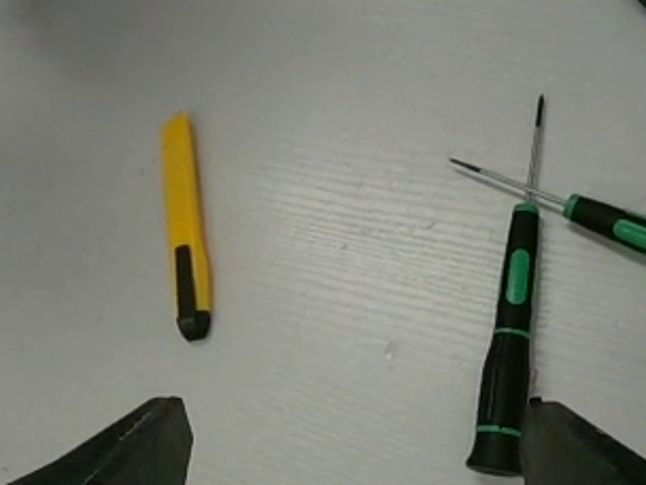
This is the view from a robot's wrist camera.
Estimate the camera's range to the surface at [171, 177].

14.1 in

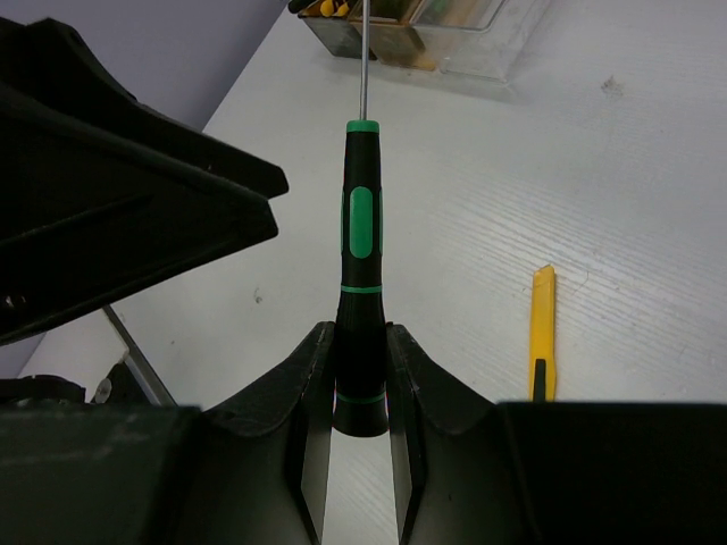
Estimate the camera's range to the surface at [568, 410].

1.3 in

